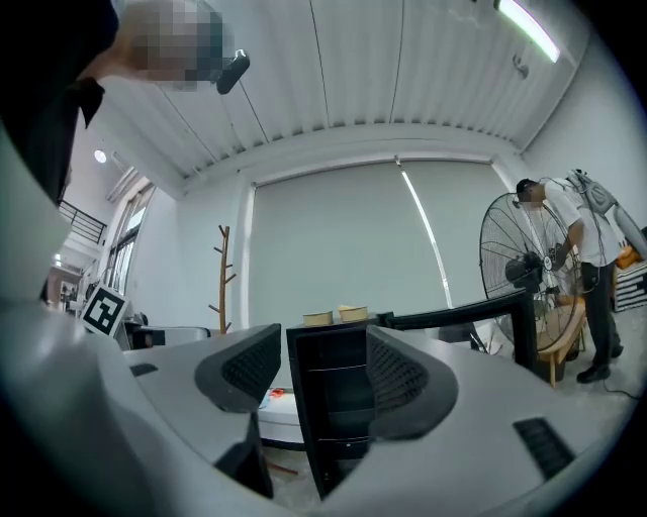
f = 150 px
> Who's farther from the camera here, the spot at [421, 300] or the spot at [237, 224]?
The spot at [237, 224].
> How far do you reckon the spot at [372, 236] is from the spot at [286, 244]? Answer in meters.
0.77 meters.
> I need to know: is the spot at [342, 252] over 0.56 meters from the camera? Yes or no?
Yes.
> Estimate the distance between the camera and the spot at [372, 236]. Answer in meters.
1.29 meters.
> Tell me how far into the scene the spot at [282, 142] sits, measured from the camera. Answer in meters.
1.47 meters.
> Could you work out the distance between the spot at [237, 224] and the spot at [314, 132]? Answer in meters.
1.30 meters.
> Guess how far the spot at [314, 132] is from the lens. Answer in meters.
1.44 meters.
> For this image, determine the depth of the spot at [286, 244]. Answer in meters.
1.37 meters.
